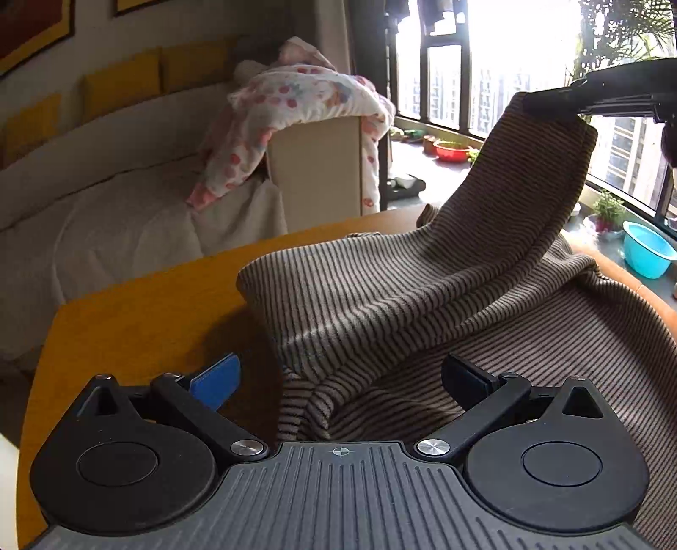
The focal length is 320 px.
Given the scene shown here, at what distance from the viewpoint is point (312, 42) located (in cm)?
84.0

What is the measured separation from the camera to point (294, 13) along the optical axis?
0.843 m

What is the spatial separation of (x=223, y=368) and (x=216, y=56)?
1.402 m

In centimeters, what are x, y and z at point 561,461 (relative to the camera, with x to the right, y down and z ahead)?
(4.7, 3.9, 4.7)

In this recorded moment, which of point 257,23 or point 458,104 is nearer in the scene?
point 257,23

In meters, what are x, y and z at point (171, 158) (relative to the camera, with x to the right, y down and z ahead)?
(-0.673, -0.489, 1.078)

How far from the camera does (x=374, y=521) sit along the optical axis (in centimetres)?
4.1

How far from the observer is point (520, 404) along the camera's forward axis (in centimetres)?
8.0

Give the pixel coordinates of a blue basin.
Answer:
(650,250)

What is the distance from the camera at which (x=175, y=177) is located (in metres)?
0.812

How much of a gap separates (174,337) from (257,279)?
8.6 centimetres

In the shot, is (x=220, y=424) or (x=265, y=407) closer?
(x=220, y=424)

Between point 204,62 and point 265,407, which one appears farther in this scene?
point 204,62

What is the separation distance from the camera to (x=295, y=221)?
771mm

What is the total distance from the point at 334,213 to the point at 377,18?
0.909 meters

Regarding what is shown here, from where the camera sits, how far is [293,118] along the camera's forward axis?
0.586m

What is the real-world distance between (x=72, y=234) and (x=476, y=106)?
3037 millimetres

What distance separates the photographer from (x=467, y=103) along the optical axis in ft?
8.080

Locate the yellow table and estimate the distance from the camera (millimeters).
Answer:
(140, 313), 235 millimeters
